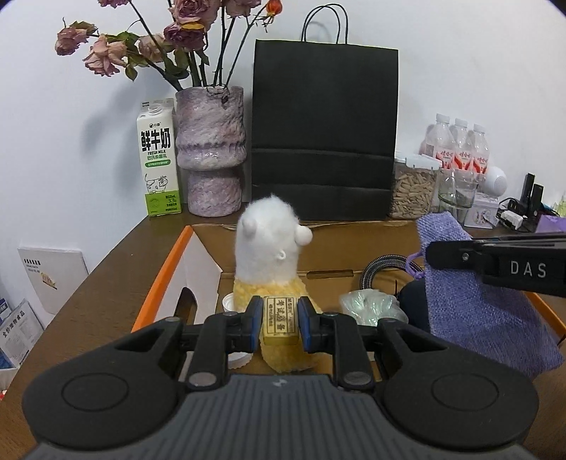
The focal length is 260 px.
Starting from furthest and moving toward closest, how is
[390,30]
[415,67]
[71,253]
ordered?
[71,253]
[415,67]
[390,30]

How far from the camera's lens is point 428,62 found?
1.435ft

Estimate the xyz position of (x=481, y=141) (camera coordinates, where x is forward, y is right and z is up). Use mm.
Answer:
(481, 493, 234)

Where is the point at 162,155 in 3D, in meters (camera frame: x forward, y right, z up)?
(0.454, -0.226, 0.156)

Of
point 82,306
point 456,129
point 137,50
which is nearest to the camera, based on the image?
point 82,306

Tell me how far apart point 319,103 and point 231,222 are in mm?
261

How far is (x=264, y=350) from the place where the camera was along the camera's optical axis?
186 mm

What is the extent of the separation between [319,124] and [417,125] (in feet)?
0.888

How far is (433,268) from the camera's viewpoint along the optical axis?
0.165 metres

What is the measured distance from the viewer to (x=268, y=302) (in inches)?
5.50

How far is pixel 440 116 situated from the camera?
46.3cm

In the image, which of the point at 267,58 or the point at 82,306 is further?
the point at 267,58

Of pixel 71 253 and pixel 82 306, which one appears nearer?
pixel 82 306

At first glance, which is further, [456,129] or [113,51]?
[456,129]

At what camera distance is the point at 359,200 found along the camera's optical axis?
0.468 m

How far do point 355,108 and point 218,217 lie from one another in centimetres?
31.9

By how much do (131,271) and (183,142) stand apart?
0.237 meters

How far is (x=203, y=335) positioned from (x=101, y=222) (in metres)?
0.728

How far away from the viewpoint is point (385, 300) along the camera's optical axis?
0.201 meters

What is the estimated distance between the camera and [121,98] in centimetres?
48.1

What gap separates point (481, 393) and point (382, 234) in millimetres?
275

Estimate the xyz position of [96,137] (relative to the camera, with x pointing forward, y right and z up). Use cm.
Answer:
(51.7, -46.9, 25.3)

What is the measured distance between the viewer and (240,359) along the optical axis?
0.192 meters
